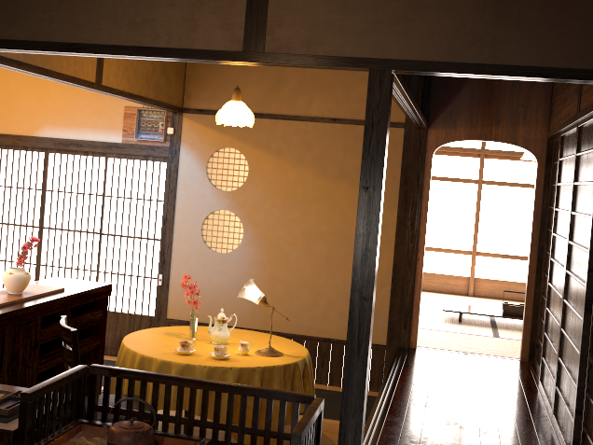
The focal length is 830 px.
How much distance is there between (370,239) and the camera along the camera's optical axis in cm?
375

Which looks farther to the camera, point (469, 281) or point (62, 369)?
point (469, 281)

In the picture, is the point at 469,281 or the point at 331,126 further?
the point at 469,281

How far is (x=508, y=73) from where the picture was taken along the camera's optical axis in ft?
11.8

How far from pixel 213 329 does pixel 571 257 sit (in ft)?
8.12

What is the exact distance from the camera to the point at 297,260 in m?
7.80

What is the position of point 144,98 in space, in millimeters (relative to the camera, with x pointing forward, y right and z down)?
(7006, -1294, -1060)

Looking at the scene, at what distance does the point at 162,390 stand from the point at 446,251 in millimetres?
7085

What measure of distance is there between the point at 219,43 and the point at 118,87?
2823 mm

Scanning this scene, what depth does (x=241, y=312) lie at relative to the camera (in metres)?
7.93

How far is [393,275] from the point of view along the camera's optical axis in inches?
300

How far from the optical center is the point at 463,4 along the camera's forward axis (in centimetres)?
364

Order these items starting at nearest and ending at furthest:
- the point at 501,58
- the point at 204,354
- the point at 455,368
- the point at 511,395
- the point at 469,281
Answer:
the point at 501,58, the point at 204,354, the point at 511,395, the point at 455,368, the point at 469,281

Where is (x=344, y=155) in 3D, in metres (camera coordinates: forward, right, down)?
(7.68, 0.45, -0.63)

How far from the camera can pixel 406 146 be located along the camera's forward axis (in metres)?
7.55

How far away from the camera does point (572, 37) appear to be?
11.7 ft

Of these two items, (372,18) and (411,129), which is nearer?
(372,18)

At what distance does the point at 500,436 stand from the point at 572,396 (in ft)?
1.73

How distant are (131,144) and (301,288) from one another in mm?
2192

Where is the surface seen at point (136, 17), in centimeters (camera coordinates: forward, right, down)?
(394, -77, -99)

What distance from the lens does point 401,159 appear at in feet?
24.9

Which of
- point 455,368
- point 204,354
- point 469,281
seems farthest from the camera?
point 469,281

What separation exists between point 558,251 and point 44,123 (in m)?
5.11
